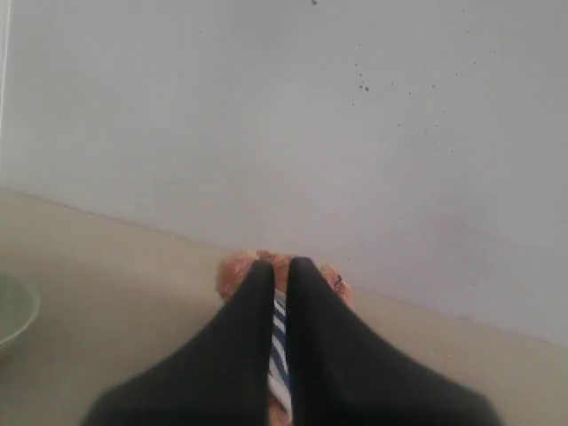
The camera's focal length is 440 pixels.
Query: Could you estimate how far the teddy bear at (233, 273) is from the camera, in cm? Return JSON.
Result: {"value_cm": 39.0}
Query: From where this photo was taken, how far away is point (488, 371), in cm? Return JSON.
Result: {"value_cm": 62.3}
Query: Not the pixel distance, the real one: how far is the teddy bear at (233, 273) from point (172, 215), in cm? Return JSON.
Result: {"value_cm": 38.2}
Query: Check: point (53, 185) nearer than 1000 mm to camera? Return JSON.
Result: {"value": true}
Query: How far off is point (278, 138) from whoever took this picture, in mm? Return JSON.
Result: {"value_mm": 684}
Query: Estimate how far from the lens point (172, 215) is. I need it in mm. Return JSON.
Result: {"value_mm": 742}
